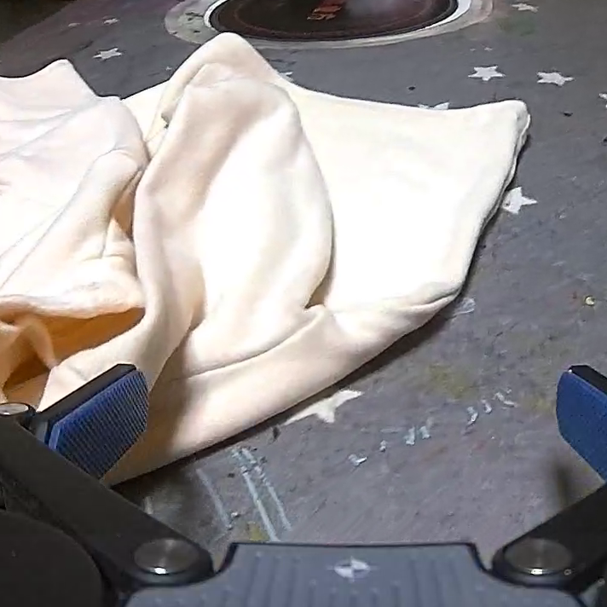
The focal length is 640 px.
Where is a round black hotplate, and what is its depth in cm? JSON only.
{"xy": [358, 6], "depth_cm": 57.9}
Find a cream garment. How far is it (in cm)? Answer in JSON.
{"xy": [234, 233], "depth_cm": 24.0}
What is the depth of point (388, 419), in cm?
19.0
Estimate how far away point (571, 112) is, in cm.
35.9
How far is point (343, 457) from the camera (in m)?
0.179
